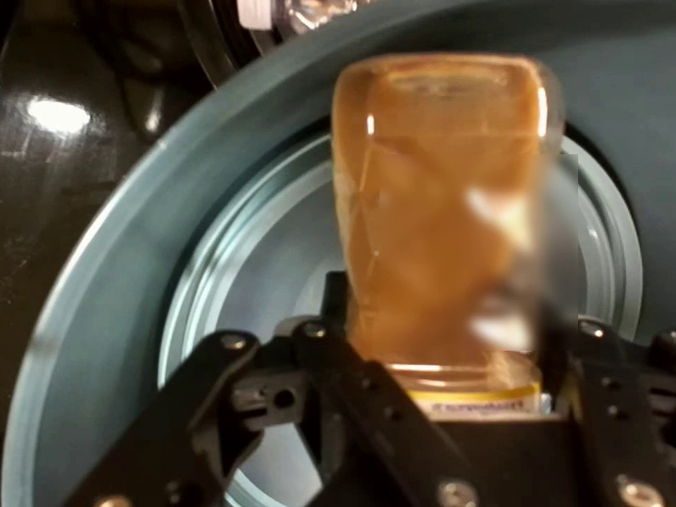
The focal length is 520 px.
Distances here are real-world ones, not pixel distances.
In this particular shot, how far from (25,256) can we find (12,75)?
8.2cm

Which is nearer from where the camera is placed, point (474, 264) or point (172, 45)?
point (474, 264)

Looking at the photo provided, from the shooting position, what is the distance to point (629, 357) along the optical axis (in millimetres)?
119

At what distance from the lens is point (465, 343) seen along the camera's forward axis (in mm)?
146

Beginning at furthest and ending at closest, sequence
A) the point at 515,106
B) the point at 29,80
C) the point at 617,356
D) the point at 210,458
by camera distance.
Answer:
1. the point at 29,80
2. the point at 515,106
3. the point at 617,356
4. the point at 210,458

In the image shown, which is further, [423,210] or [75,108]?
[75,108]

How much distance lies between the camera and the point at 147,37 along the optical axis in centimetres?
22.3

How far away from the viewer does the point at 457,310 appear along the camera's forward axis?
0.14 m

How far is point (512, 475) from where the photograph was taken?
0.08 meters

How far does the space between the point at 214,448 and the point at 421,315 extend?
0.07 meters

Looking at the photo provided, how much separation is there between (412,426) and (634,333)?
18.8 centimetres

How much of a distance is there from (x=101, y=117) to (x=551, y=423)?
218 millimetres

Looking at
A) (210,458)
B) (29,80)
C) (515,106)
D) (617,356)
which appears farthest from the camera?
(29,80)

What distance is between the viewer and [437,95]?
0.455 feet

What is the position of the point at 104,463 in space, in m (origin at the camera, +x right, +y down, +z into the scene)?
(-0.038, 0.034, 0.083)

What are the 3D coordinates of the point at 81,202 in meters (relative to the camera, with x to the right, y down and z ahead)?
(-0.120, -0.024, 0.240)

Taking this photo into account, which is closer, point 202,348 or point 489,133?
point 202,348

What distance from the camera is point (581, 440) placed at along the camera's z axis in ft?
0.29

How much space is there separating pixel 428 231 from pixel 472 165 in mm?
21

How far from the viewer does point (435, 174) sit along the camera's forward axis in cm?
14.1

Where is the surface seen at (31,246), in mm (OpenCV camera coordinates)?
(-145, -3, 243)

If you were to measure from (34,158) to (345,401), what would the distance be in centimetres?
20.8

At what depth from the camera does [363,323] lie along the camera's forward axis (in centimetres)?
14.6
